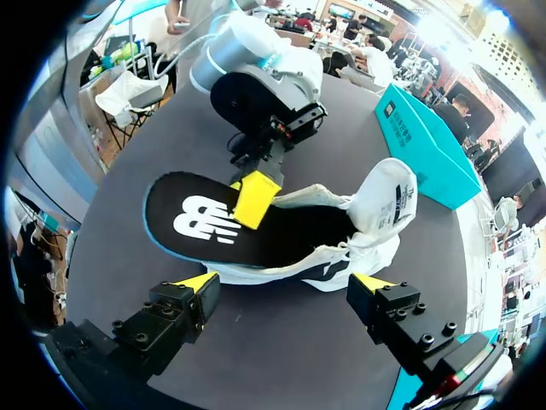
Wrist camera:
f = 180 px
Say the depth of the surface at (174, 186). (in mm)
99 mm
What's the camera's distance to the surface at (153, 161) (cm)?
26.4 cm
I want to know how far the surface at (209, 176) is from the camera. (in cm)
27.4 cm
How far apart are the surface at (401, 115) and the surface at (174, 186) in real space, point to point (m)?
0.543 m
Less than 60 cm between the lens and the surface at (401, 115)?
Yes
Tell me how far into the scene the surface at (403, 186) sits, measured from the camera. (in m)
0.118 m
